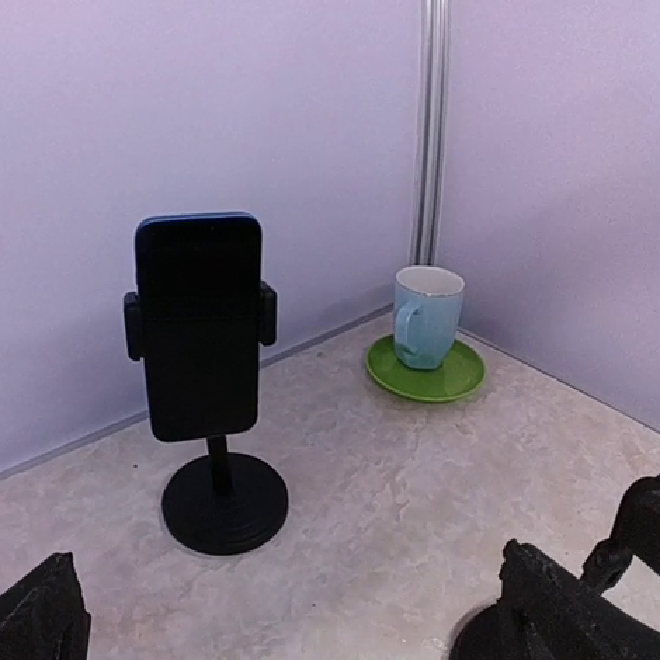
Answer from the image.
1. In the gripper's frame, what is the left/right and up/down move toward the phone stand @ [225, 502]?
Go 5.1cm left and 21.9cm down.
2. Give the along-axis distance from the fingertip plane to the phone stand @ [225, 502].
Something like 24.4cm.
